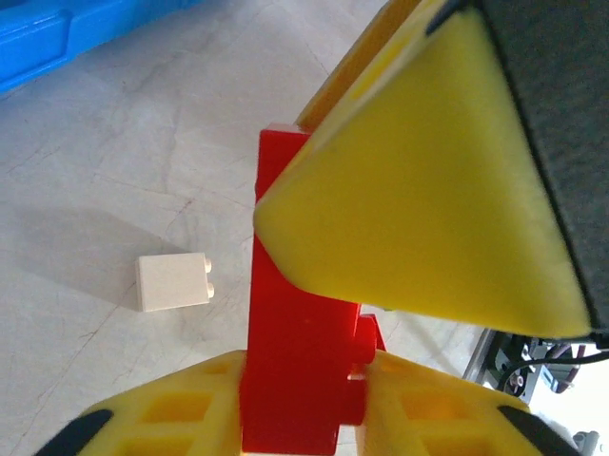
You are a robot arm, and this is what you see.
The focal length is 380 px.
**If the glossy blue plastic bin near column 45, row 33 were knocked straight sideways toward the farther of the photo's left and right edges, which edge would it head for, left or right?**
Right

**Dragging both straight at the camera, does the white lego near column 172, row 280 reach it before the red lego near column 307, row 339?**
No

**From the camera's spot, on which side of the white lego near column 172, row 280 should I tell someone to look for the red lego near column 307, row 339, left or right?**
Right

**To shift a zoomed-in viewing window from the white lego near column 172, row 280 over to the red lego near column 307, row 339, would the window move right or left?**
Right

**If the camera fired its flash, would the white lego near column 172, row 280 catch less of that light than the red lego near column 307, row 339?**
Yes

